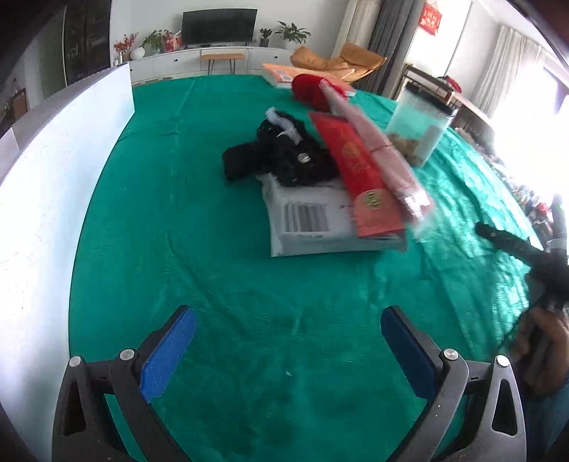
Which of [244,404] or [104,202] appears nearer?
[244,404]

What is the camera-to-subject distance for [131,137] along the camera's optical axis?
8.48 inches

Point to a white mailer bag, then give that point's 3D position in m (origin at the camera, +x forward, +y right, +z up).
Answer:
(306,227), at (0.150, 0.012, 0.011)

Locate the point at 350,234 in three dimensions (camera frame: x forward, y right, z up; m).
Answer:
(0.152, 0.044, 0.007)

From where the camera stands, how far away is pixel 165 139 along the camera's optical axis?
0.217 meters

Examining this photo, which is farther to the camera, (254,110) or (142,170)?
(254,110)

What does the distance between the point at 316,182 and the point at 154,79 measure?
286.1 cm

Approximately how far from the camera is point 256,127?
256 millimetres

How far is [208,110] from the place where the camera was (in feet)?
0.896

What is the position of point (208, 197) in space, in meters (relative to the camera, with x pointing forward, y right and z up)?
(0.175, -0.068, 0.040)

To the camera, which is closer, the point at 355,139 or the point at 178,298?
the point at 178,298

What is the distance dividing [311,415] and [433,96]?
13.71 inches

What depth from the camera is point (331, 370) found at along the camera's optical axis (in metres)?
0.116

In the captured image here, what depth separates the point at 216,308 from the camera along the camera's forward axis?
4.96 inches

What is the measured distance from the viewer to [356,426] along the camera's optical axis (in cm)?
9.5

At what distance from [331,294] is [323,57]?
2354 mm

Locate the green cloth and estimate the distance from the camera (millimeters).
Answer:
(199, 227), 156 millimeters

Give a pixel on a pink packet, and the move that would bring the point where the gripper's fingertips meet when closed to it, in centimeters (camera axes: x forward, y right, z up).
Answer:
(377, 142), offset (4.9, 8.4, 13.1)

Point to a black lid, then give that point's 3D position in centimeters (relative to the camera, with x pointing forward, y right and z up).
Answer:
(430, 99), at (19.0, 18.1, 18.5)

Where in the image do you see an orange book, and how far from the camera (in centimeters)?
[281, 75], 38.1 centimeters

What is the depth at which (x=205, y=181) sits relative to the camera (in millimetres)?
185

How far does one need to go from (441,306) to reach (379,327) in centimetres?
7.4

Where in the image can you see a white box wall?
[53, 178]
